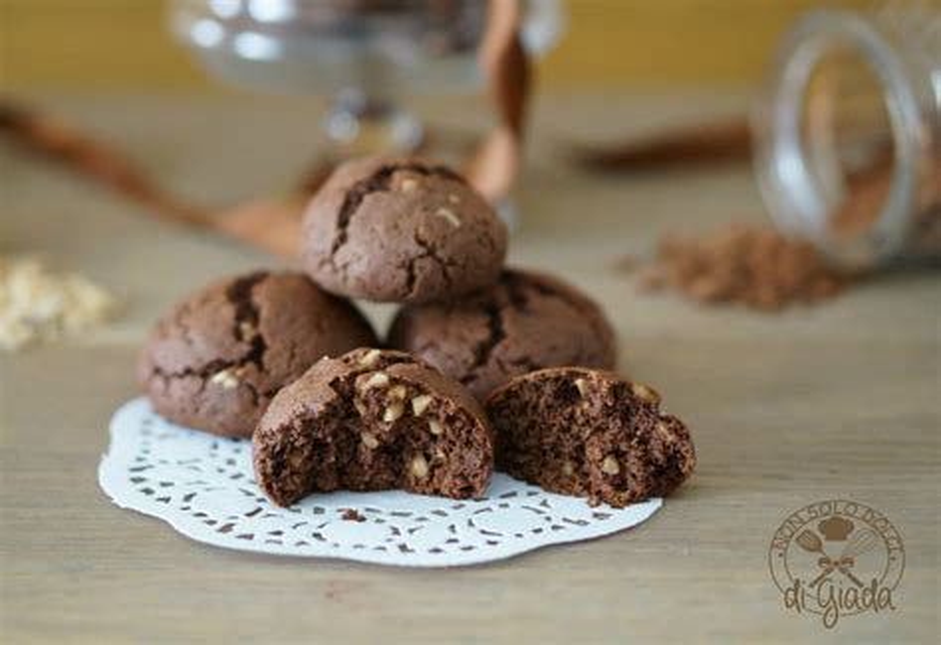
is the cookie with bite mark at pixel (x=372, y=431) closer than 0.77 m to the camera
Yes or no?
yes
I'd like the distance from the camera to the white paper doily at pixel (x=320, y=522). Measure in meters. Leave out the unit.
0.456
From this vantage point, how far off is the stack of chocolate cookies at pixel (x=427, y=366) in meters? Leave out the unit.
0.468
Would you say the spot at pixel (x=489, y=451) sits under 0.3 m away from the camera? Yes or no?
no
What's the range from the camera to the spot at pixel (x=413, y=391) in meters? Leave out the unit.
0.459
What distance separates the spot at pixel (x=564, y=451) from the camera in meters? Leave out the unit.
0.469
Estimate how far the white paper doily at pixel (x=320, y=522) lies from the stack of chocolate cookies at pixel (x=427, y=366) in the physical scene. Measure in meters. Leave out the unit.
0.039
